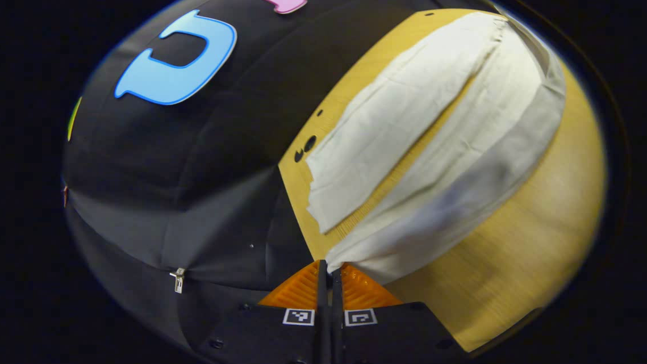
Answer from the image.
Q: Could you estimate how far the surface at [238, 208] is from the camera, in inches?
A: 22.1 inches.
Q: Could you estimate how far the surface at [289, 272] is from the camera, in inches?
A: 20.8 inches.
Q: Could you estimate how far the surface at [367, 201] is from the camera, in inches?
A: 10.5 inches.
Q: Could you estimate how far the surface at [473, 129] is from the camera, in inches?
A: 6.1 inches.
Q: Could you estimate how far the surface at [239, 148] is from the camera, in inches?
A: 20.0 inches.
Q: Could you estimate how far the surface at [276, 102] is from the camera, in inches?
A: 19.0 inches.
Q: Find the depth of the surface at [378, 92]. [inches]
A: 12.8 inches.
Q: Length of the straight line joining the surface at [239, 148] and the surface at [238, 208], in inches?
A: 8.8 inches.
